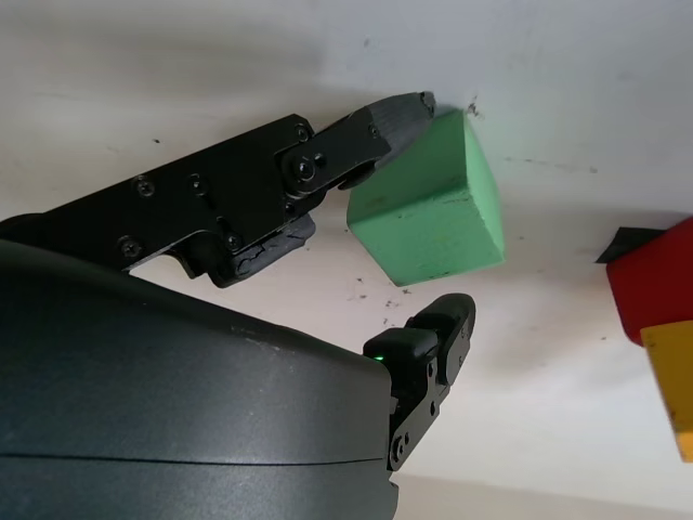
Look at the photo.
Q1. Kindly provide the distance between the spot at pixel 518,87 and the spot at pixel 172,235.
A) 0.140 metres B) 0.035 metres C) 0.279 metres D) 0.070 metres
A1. A) 0.140 metres

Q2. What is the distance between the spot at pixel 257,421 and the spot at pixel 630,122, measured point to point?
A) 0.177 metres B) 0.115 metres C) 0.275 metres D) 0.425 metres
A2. A) 0.177 metres

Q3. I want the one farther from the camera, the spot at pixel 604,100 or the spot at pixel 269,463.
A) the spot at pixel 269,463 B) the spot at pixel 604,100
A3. B) the spot at pixel 604,100

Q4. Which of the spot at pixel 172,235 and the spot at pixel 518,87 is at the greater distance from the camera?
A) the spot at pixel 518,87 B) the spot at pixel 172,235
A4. A) the spot at pixel 518,87

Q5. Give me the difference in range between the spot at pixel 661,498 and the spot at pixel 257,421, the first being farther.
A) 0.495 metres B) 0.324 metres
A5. A) 0.495 metres

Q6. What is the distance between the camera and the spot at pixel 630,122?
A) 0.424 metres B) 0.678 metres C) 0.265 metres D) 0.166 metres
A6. D) 0.166 metres

